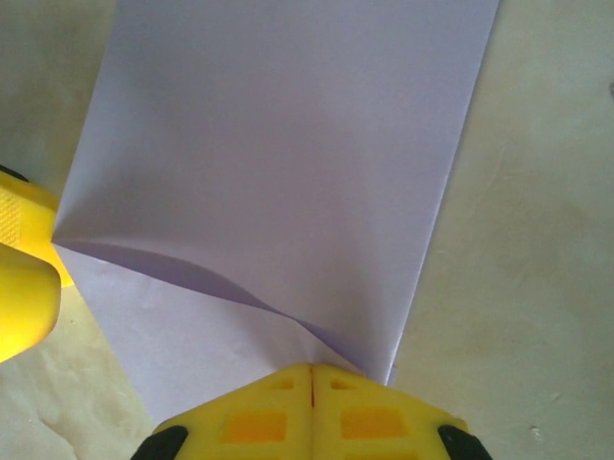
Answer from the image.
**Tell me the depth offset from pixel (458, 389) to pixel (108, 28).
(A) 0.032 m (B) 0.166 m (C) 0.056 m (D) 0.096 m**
(A)

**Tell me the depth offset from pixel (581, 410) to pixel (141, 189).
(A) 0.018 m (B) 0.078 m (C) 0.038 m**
(C)

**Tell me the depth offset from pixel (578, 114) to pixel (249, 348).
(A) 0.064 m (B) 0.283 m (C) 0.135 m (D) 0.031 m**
(D)

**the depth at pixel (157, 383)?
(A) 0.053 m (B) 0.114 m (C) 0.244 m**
(B)

